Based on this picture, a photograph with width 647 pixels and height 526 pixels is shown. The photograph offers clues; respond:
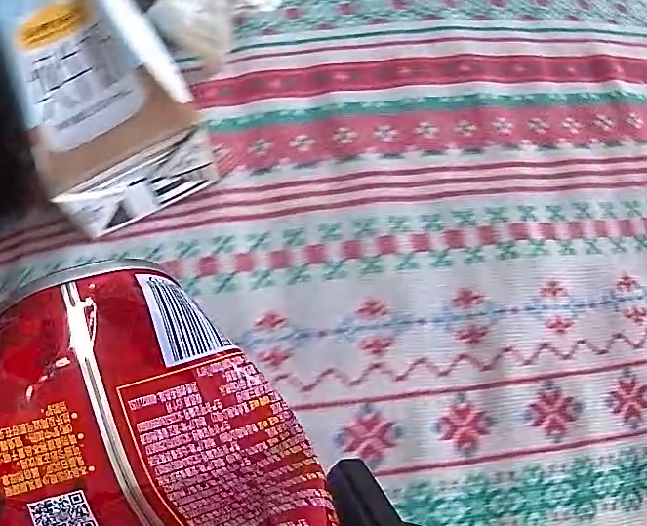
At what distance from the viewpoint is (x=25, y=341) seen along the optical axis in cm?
10.1

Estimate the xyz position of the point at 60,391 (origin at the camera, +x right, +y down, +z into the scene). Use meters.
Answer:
(-0.046, 0.023, 0.097)

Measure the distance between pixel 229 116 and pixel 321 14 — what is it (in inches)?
2.47

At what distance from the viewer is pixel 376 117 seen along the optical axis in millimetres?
206

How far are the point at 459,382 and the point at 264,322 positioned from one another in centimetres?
6.0

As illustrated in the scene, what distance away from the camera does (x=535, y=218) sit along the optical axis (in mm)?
191

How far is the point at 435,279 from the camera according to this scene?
0.598 feet

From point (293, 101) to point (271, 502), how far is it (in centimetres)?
15.1

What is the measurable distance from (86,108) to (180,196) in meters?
0.042

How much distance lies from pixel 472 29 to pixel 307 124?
0.084 metres

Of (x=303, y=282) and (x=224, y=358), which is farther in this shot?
(x=303, y=282)

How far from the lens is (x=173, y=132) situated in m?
0.162

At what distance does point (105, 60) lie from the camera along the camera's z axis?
17.3 cm

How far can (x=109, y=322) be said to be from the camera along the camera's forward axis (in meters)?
0.107

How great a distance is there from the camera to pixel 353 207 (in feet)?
0.629

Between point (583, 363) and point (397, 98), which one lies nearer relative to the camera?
point (583, 363)

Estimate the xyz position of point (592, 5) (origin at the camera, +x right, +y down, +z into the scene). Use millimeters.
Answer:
(128, -114, 236)

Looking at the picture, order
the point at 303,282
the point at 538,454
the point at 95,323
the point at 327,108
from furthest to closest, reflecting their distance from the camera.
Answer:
the point at 327,108 → the point at 303,282 → the point at 538,454 → the point at 95,323

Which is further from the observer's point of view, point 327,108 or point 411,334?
point 327,108

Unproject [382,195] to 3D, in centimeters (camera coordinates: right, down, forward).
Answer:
(1.9, -2.2, 19.4)

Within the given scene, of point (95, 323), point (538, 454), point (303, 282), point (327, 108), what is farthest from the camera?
point (327, 108)

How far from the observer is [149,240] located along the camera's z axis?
18.6cm
